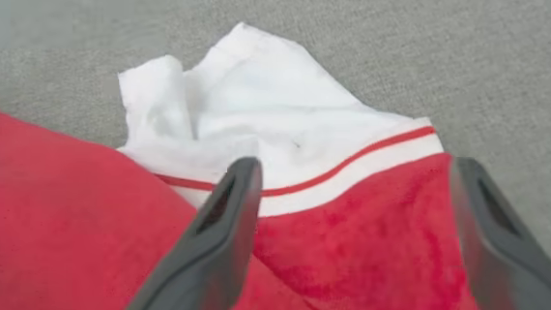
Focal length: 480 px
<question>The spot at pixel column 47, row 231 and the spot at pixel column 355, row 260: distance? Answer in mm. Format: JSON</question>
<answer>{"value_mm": 120}</answer>
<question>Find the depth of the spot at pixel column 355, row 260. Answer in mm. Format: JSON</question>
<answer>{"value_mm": 175}</answer>
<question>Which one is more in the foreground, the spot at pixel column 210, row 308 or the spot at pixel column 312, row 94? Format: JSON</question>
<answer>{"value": "spot at pixel column 210, row 308"}</answer>
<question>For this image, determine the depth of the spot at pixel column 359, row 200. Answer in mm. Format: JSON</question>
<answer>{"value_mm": 184}</answer>
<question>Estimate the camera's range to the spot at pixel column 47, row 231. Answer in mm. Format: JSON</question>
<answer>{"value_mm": 198}</answer>
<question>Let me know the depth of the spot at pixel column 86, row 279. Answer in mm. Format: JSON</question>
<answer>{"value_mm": 187}</answer>
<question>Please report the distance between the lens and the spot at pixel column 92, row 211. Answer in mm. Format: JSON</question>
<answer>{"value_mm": 199}</answer>
